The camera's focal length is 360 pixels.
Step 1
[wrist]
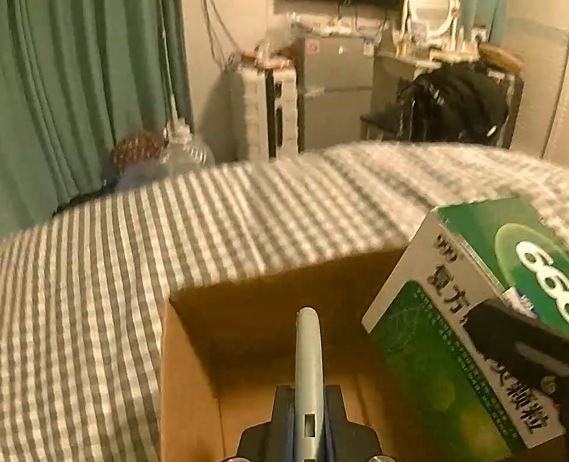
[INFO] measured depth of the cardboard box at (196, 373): 0.23 m.
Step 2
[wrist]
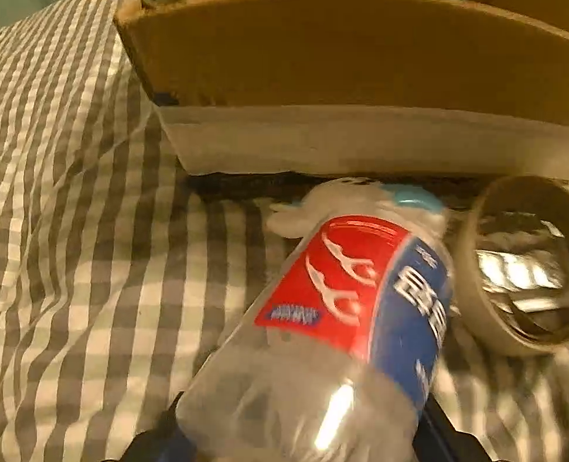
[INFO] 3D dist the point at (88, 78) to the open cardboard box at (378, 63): 0.26 m.
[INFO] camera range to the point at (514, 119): 0.12 m.
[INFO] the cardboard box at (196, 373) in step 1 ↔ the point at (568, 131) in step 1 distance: 2.68 m.
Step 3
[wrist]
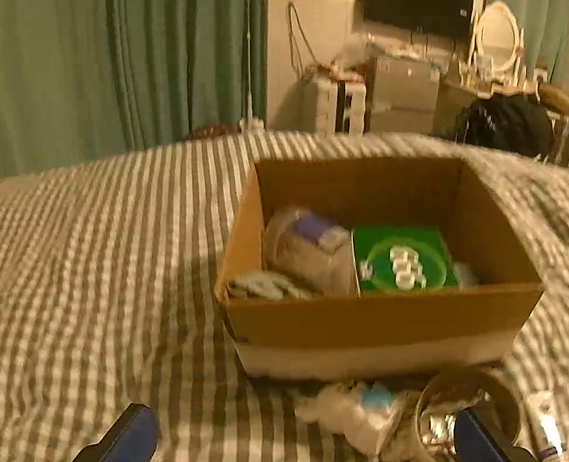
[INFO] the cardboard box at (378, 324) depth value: 0.21 m.
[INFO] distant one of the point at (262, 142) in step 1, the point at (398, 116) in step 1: The point at (262, 142) in step 1.
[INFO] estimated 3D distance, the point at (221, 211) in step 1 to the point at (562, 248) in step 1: 0.40 m.
